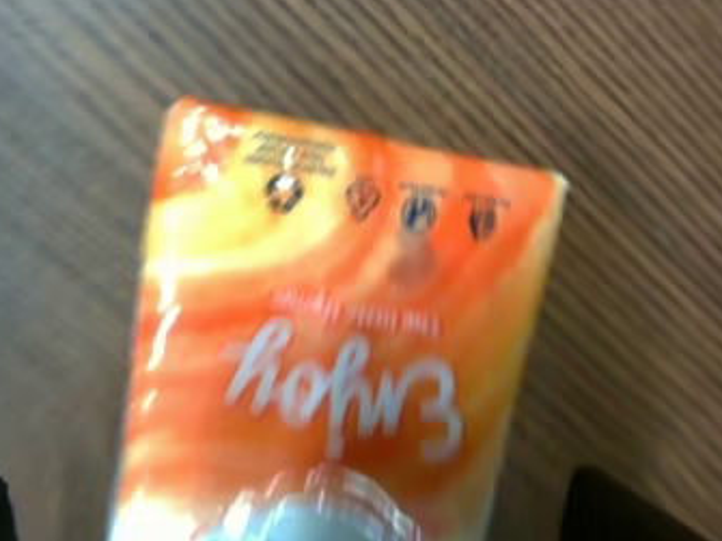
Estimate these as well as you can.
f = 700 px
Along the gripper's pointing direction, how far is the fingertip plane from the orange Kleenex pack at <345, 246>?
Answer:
0.4 in from the fingertips.
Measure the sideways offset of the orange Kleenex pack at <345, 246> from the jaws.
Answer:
Around 0.3 in right.
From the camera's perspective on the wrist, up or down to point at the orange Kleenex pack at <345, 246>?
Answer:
Head up to aim at the orange Kleenex pack at <345, 246>.
